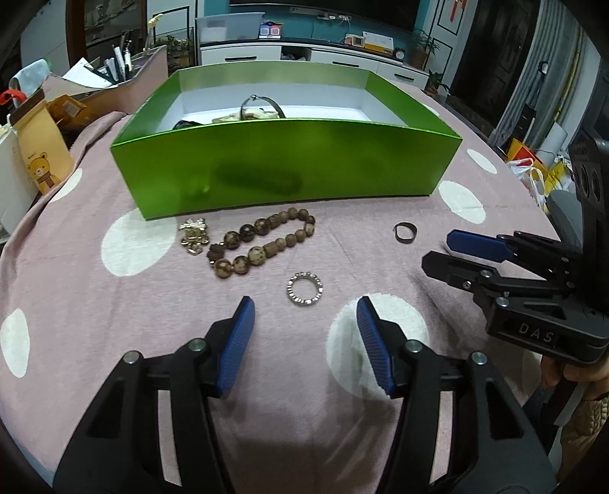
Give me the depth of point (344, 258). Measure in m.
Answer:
It's roughly 0.161m from the lens.
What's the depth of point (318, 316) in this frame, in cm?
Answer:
Maybe 13.5cm.
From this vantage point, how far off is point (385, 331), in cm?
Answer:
About 8.9cm.
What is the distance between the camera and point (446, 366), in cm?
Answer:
About 6.6cm from the camera.
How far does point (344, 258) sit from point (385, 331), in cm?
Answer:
Somewhere around 7.7cm.
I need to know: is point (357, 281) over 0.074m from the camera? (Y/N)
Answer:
Y.
